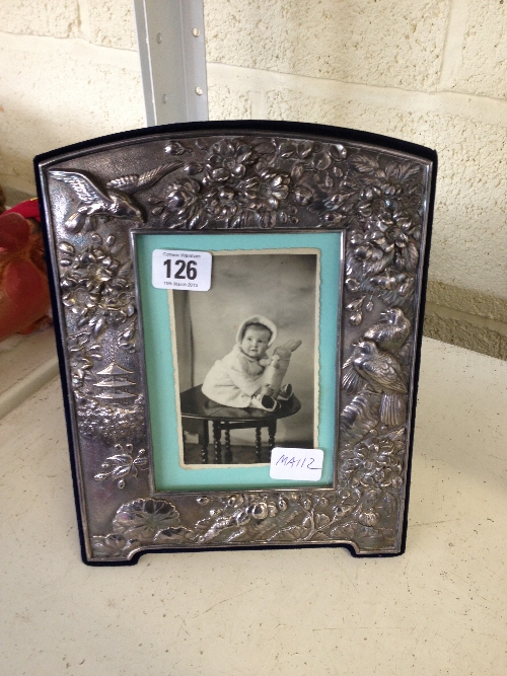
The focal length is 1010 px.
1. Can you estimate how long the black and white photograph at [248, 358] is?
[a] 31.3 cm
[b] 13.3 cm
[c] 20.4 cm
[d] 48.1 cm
[b] 13.3 cm
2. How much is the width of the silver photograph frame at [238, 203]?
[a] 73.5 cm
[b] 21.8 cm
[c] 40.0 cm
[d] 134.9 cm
[b] 21.8 cm
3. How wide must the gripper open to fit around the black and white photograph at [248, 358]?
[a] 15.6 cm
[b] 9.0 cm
[b] 9.0 cm
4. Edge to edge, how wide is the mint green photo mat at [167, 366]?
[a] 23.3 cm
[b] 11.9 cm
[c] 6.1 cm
[b] 11.9 cm
